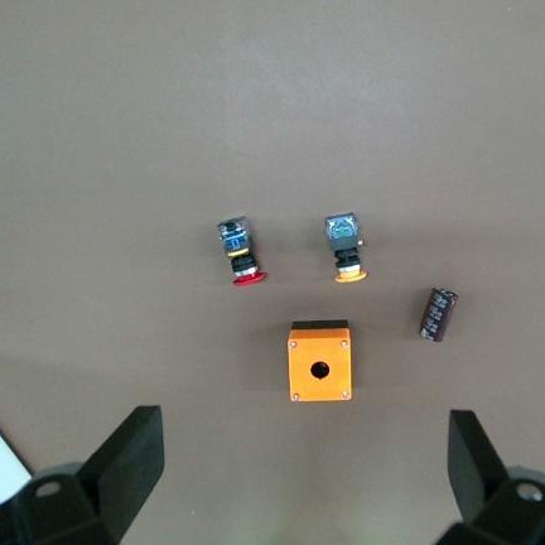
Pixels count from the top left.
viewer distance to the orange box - 561 millimeters
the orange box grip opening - 71 millimeters
